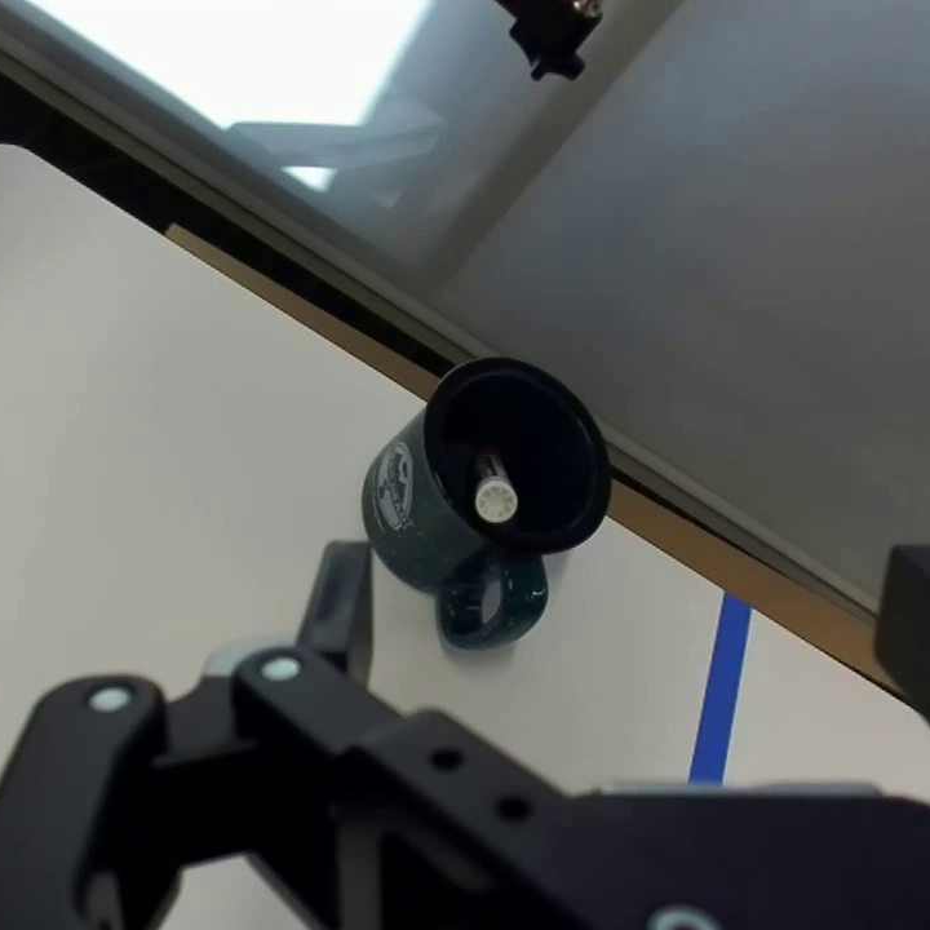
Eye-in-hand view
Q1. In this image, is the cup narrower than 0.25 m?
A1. Yes

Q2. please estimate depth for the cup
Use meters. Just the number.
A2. 0.422

